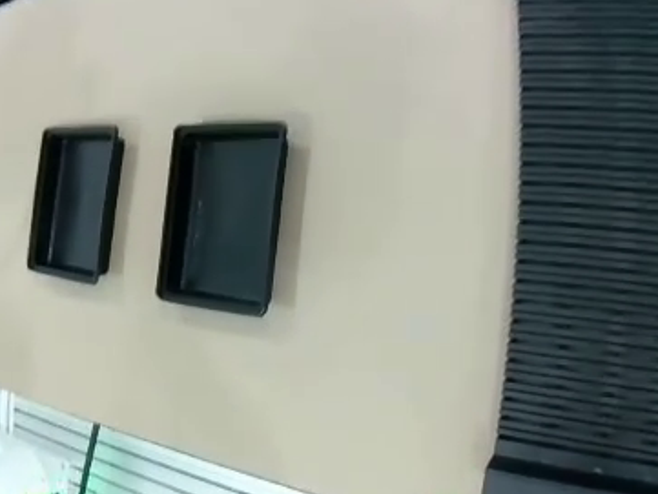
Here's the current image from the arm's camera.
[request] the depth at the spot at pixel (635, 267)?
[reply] Approximately 19 in
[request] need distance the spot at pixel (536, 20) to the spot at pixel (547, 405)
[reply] Approximately 12 in
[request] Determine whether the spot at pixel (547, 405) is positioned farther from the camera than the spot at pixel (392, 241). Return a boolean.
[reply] False
